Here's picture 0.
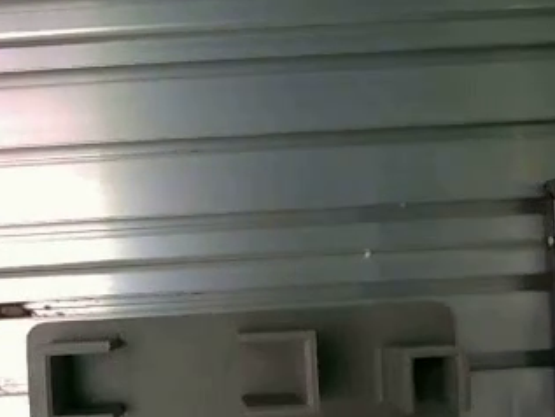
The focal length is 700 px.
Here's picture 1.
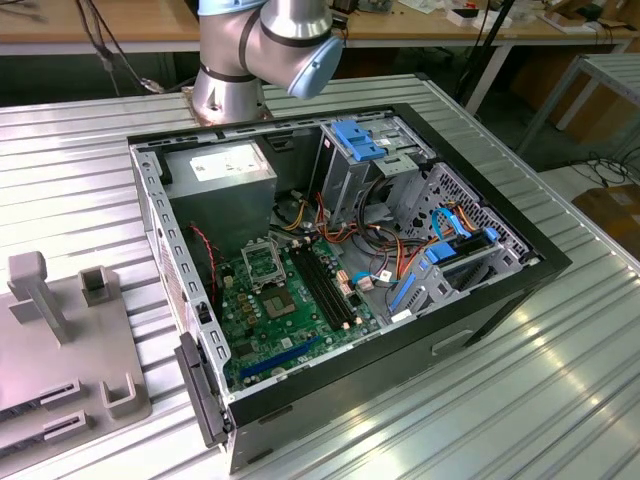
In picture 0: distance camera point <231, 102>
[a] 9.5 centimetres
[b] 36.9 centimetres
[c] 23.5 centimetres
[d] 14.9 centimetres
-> [b] 36.9 centimetres
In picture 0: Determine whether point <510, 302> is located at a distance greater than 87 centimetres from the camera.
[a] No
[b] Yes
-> [a] No
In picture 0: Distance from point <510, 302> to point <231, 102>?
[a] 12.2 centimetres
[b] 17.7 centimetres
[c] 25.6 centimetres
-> [b] 17.7 centimetres
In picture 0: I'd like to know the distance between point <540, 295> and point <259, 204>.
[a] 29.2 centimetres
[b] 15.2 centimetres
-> [b] 15.2 centimetres
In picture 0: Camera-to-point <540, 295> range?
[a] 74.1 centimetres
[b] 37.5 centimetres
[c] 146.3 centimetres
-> [b] 37.5 centimetres
